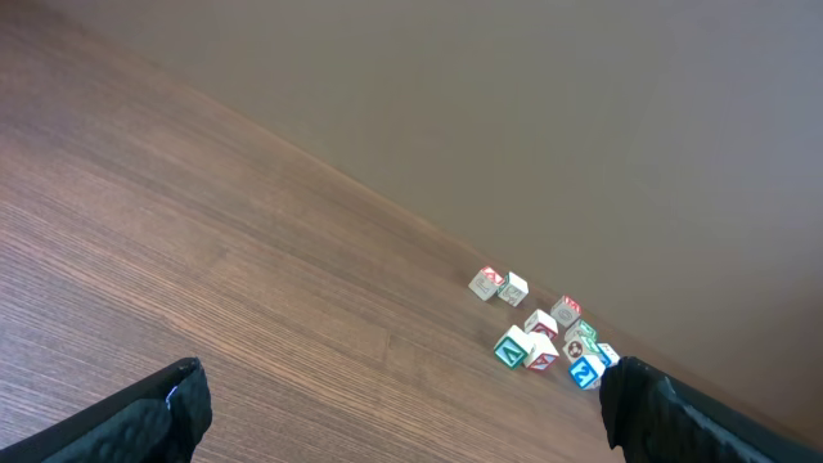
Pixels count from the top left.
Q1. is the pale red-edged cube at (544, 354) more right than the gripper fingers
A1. yep

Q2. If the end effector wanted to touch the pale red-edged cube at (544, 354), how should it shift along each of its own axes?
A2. 146 millimetres right; 251 millimetres down; 283 millimetres forward

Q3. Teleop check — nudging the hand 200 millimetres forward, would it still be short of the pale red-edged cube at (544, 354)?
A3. yep

